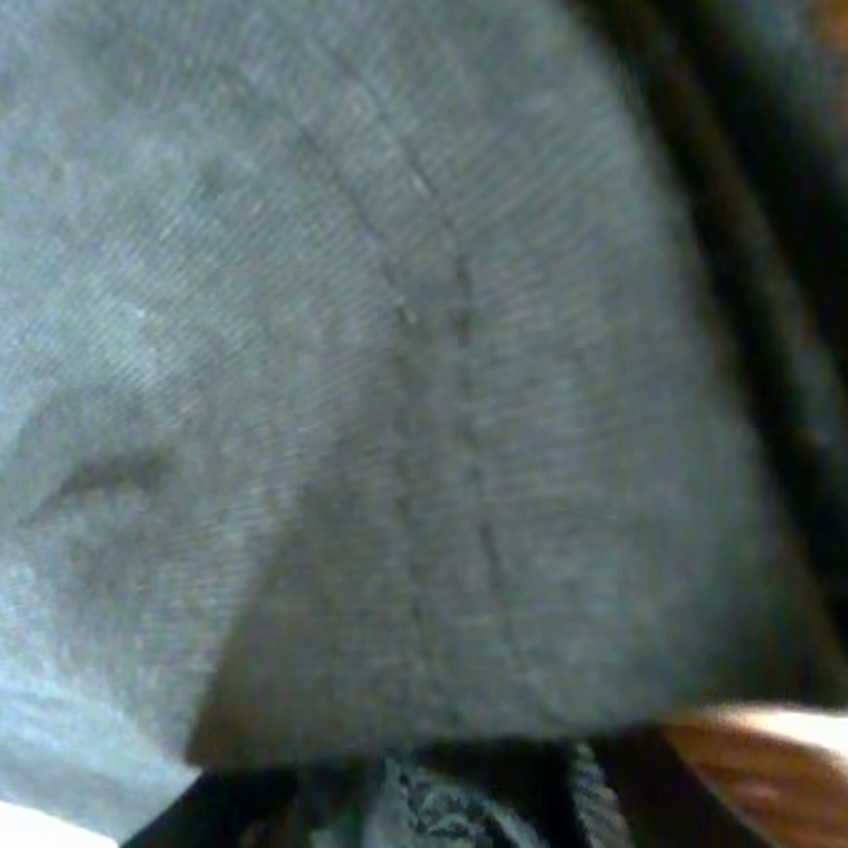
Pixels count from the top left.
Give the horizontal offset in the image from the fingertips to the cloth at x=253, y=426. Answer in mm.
Left 19 mm
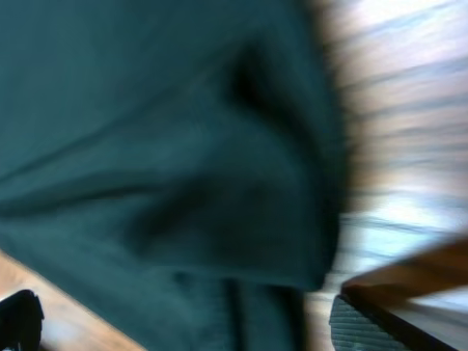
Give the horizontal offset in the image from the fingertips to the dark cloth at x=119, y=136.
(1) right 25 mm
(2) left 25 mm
2
